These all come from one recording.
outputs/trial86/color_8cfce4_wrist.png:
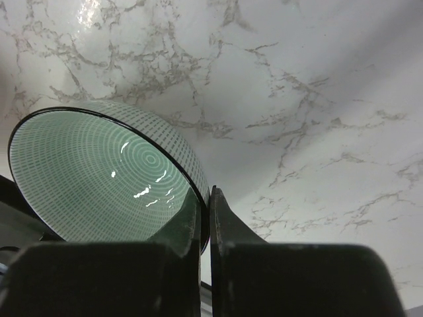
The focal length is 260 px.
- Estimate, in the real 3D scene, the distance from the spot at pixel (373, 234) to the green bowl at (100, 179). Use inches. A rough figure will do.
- 9 inches
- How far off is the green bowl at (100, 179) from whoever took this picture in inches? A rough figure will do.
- 7 inches
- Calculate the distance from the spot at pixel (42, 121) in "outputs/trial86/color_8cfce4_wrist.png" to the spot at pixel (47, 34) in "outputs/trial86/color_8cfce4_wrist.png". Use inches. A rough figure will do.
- 2 inches
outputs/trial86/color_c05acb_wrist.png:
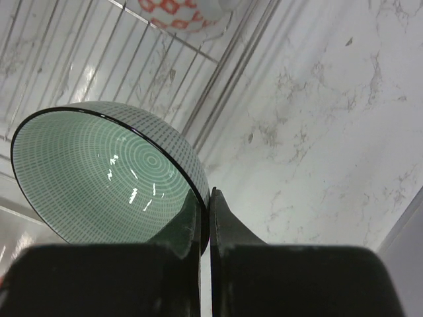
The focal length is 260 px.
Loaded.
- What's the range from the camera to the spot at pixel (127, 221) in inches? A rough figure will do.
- 7 inches
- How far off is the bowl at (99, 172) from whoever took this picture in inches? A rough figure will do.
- 7 inches
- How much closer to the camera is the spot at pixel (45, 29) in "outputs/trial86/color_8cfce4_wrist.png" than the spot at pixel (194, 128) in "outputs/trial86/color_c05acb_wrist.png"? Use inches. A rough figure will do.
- 8 inches
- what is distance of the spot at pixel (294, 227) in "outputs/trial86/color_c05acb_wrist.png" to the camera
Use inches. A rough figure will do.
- 15 inches
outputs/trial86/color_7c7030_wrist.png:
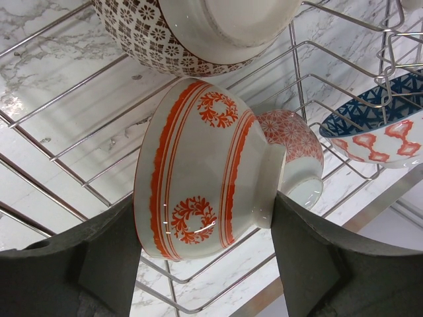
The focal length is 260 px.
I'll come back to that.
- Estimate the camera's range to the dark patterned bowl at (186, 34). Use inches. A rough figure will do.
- 4 inches
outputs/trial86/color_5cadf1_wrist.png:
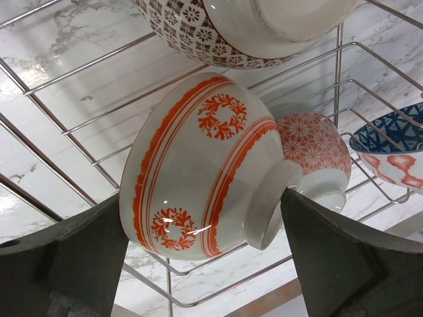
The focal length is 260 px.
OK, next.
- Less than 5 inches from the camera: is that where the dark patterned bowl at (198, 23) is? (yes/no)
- yes
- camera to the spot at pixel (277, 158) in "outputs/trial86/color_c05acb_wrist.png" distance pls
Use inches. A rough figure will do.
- 14 inches
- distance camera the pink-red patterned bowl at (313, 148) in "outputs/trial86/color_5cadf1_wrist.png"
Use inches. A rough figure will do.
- 7 inches
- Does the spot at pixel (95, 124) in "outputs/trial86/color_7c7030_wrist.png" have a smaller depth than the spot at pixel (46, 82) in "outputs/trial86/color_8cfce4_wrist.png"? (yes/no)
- no
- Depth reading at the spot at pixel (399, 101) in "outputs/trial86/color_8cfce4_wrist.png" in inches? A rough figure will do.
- 6 inches
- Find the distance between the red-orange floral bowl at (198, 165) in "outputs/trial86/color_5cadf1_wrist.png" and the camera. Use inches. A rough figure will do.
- 4 inches
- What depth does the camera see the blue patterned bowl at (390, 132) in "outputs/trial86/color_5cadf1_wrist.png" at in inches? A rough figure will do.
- 9 inches
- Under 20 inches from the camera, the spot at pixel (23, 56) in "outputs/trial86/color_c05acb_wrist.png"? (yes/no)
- yes
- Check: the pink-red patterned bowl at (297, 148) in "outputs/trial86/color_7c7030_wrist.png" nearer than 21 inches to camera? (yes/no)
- yes
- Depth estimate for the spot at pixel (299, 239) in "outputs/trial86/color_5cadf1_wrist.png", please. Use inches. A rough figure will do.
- 5 inches
